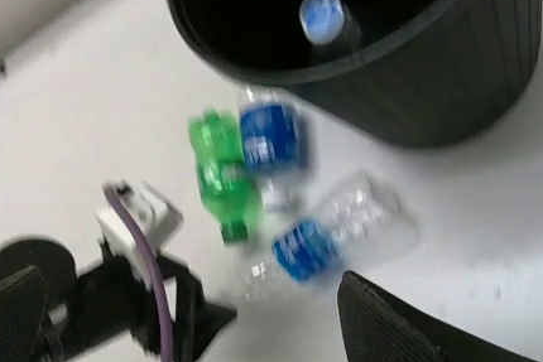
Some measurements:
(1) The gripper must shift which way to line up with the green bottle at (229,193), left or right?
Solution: Right, judging by the image.
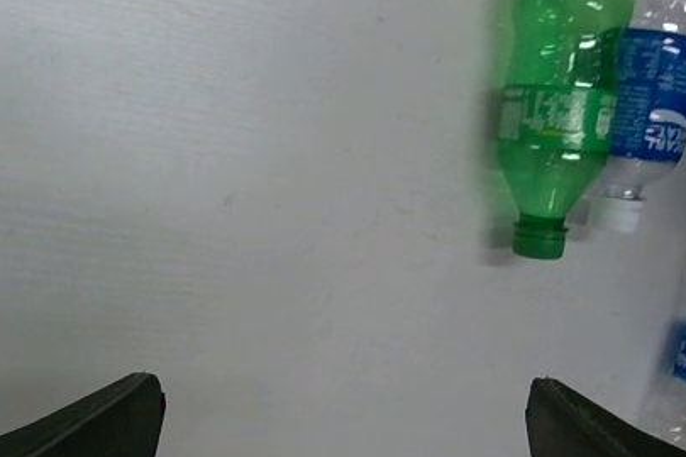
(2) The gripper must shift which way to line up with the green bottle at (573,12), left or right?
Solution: Right, judging by the image.
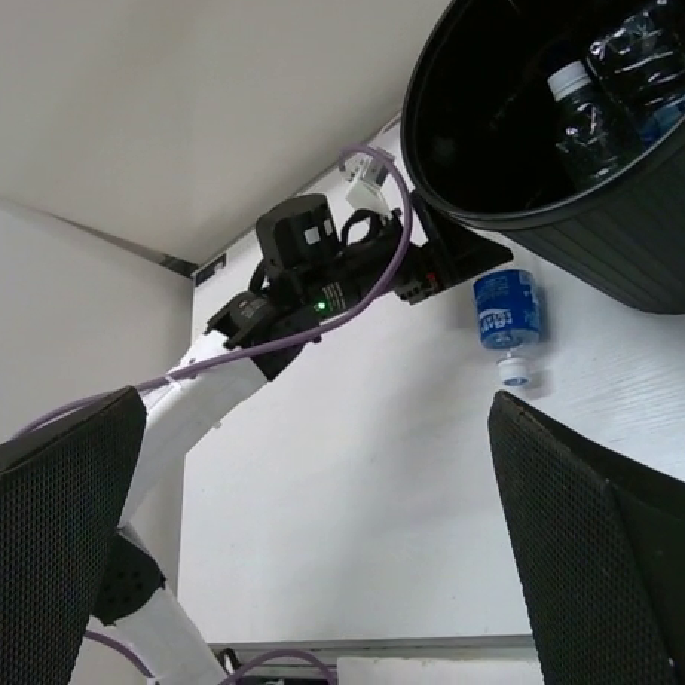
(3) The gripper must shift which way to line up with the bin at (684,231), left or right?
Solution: Right, judging by the image.
